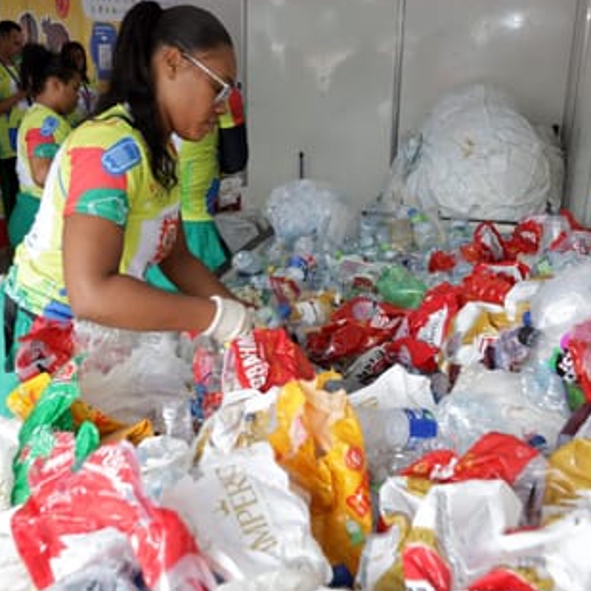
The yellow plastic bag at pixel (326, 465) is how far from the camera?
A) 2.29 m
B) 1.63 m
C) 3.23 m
B
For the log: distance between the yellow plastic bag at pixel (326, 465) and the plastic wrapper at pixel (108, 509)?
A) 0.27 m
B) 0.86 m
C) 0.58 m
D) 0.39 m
D
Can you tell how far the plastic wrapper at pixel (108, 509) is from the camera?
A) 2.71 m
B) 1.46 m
B
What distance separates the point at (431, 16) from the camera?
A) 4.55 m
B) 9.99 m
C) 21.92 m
A
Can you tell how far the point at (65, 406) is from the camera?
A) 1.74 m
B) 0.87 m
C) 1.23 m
A
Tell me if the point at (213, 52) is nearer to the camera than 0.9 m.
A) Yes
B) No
B
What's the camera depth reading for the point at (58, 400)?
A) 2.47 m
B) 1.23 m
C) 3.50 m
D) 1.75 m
D
